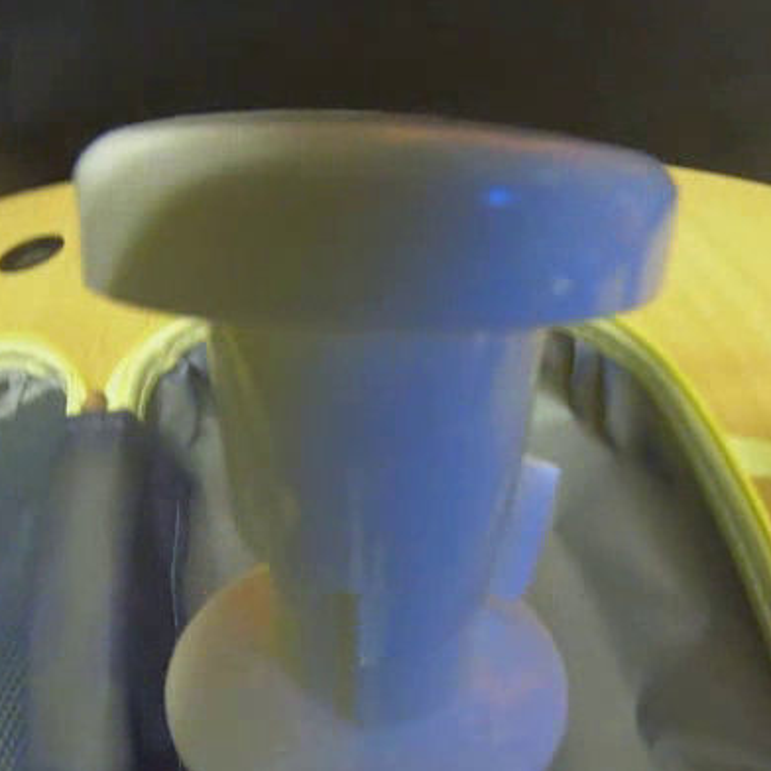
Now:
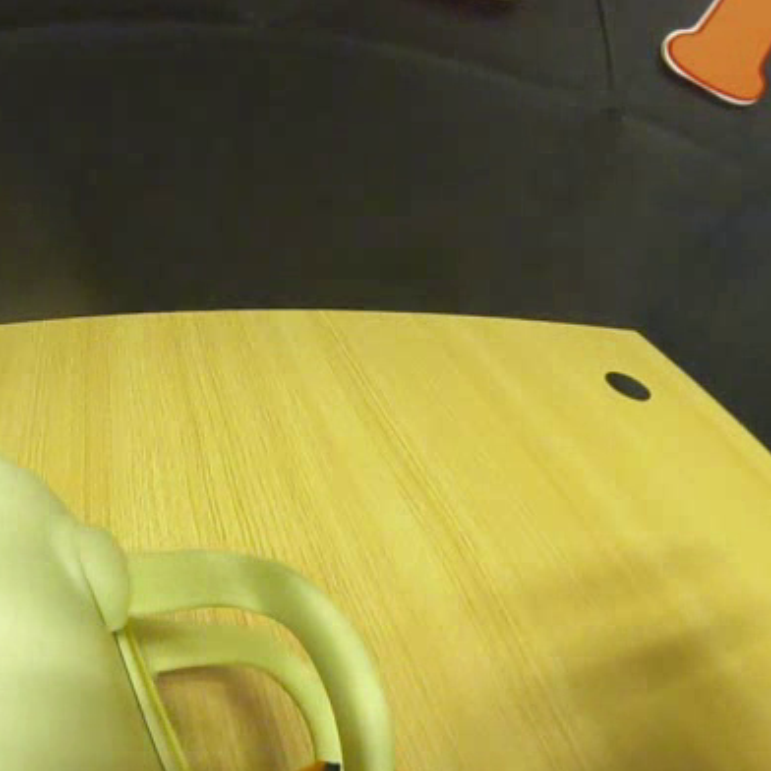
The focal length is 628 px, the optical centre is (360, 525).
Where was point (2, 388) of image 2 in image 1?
hidden
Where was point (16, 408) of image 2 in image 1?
hidden
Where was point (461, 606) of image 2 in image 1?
out of view
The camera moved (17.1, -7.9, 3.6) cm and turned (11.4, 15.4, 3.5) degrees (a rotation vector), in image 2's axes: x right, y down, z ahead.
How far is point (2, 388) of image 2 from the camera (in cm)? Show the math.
In image 1: hidden, so can't triangulate
Depth ≈ 41.7 cm
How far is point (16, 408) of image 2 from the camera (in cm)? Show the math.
In image 1: hidden, so can't triangulate
Depth ≈ 40.4 cm
